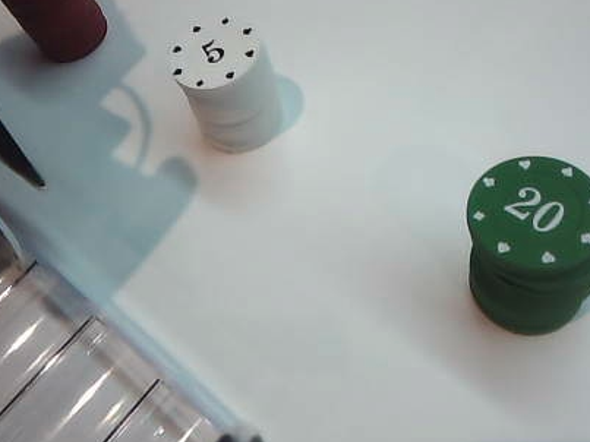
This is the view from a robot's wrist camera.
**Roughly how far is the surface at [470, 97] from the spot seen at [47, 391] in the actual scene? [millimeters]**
210

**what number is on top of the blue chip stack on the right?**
The stack on the right is green, not blue, and its top chip reads 20.

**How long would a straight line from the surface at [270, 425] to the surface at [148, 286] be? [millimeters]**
78

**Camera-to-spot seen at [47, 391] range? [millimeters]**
266

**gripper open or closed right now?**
Can't tell from this view

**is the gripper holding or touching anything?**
Nothing can be seen being held or touched by the gripper in this view.

